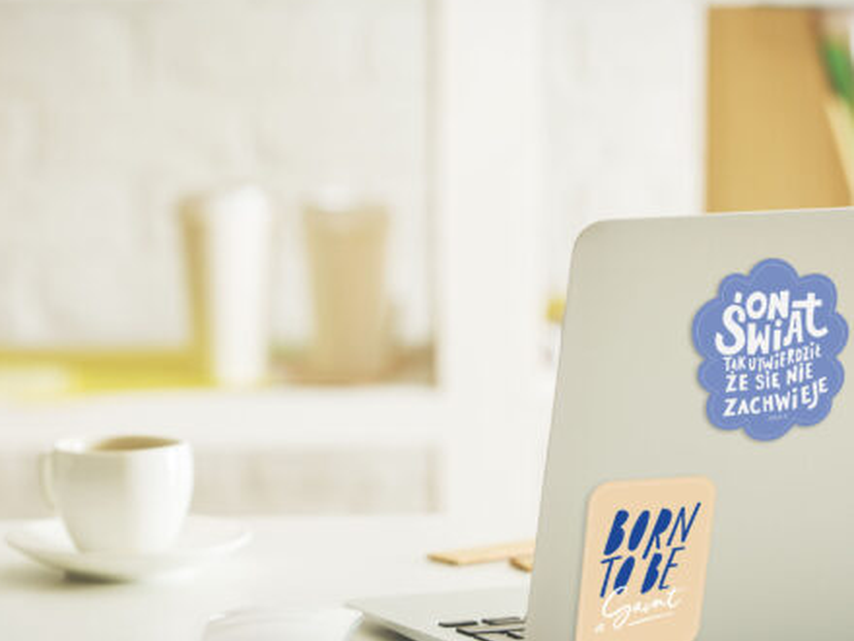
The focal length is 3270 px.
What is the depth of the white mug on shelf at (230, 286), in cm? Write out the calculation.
Opposite edges: (225, 189), (225, 388)
Real size ~ 15.9 cm
Apparent size = 388 - 189 = 199 px
Distance from the camera = focal length * real size / apparent size = 3270 * 15.9 / 199 = 261.3 cm
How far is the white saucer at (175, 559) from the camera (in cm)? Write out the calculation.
Opposite edges: (6, 542), (249, 538)
Real size ~ 13.0 cm
Apparent size = sqrt((249 - 6)**2 + (542 - 538)**2) = 243 px
Distance from the camera = focal length * real size / apparent size = 3270 * 13.0 / 243 = 174.9 cm
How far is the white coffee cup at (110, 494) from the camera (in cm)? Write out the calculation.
Opposite edges: (44, 485), (193, 485)
Real size ~ 8.0 cm
Apparent size = 193 - 44 = 149 px
Distance from the camera = focal length * real size / apparent size = 3270 * 8.0 / 149 = 175.6 cm
